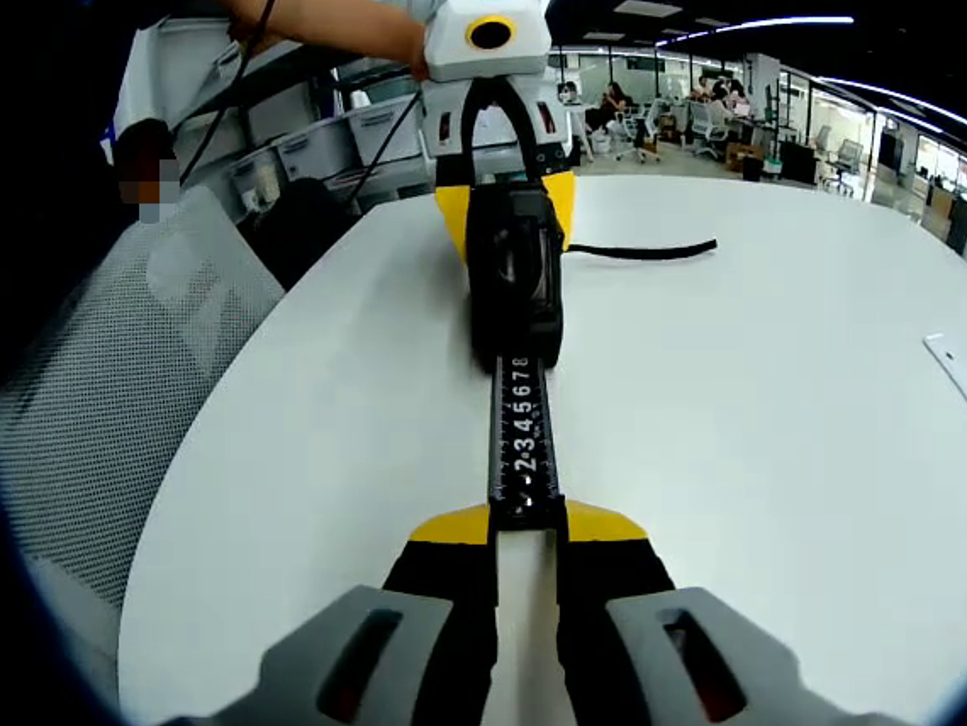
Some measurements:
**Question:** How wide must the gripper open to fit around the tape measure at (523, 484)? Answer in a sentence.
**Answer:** Width-wise, the tape measure at (523, 484) comes in at 2.5 cm.

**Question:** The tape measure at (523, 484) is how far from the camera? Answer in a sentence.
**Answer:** The estimated depth of the tape measure at (523, 484) from the camera is 12.5 cm.

